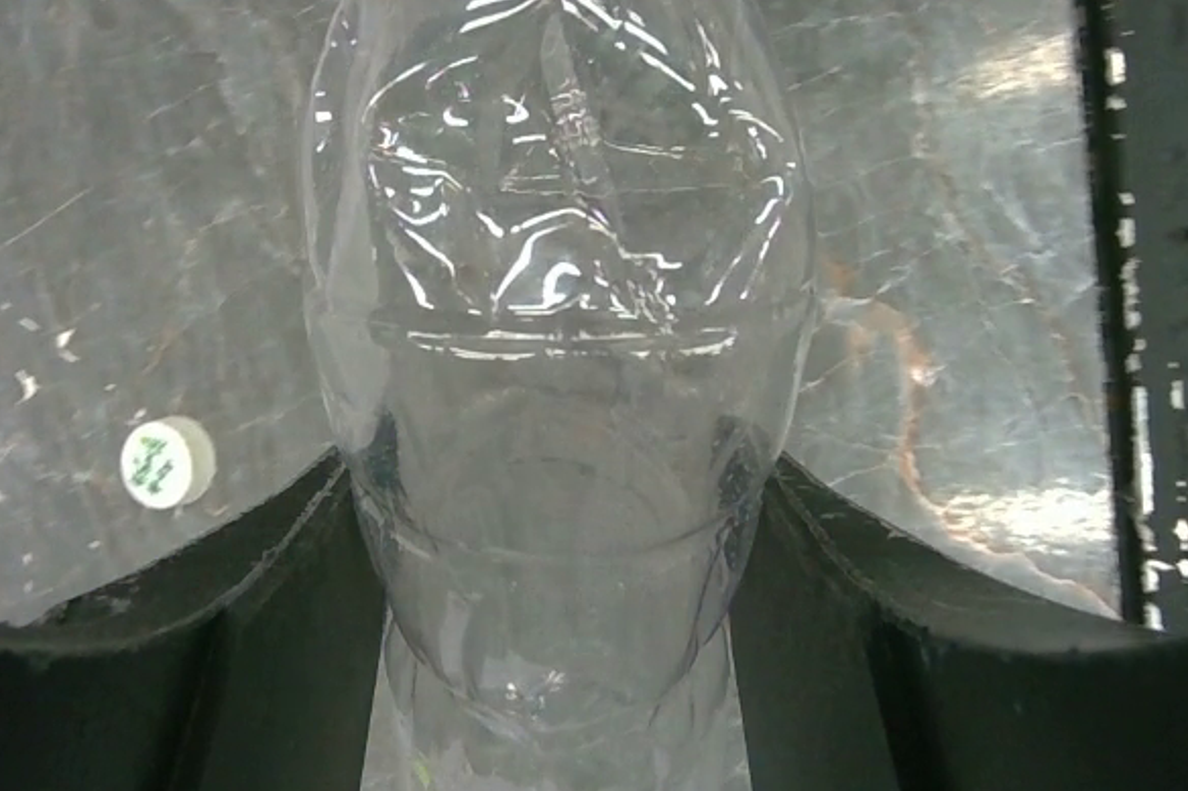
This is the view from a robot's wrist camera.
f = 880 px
[request] Would the small white cap make it through a 0.02 meters-wide passage? Return JSON.
[reply] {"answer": false}
[request] Tell me the distance from the camera to the small white cap. I need it in m. Return JSON.
[reply] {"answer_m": 0.291}
